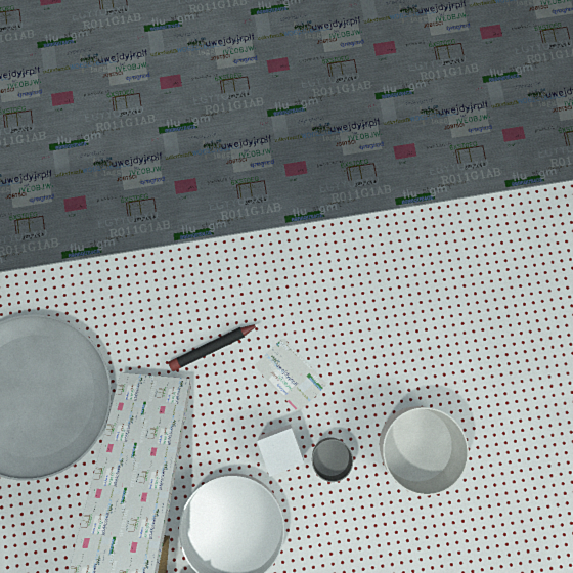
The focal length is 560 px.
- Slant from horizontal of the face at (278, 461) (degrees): 0
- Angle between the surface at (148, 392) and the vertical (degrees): 63
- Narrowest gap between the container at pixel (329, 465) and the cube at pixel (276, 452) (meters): 0.010
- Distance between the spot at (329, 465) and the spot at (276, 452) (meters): 0.083
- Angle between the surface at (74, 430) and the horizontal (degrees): 0
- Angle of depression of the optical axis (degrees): 83
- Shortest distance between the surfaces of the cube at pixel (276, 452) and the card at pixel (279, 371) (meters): 0.017
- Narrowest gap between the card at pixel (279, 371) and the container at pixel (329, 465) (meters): 0.046
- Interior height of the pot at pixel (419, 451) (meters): 0.051
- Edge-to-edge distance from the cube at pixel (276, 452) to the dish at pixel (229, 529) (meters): 0.018
